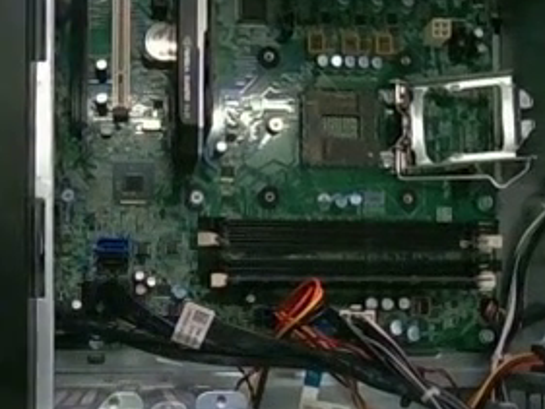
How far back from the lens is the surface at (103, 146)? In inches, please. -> 15.7
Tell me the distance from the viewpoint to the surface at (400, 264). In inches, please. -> 16.2
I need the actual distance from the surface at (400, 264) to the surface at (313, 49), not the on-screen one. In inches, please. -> 4.8
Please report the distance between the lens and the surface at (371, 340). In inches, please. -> 14.3
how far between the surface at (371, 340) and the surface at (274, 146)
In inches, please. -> 4.6
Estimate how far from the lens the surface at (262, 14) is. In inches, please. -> 16.8
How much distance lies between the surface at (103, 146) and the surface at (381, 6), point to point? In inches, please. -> 6.6
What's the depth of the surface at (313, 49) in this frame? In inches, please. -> 16.7
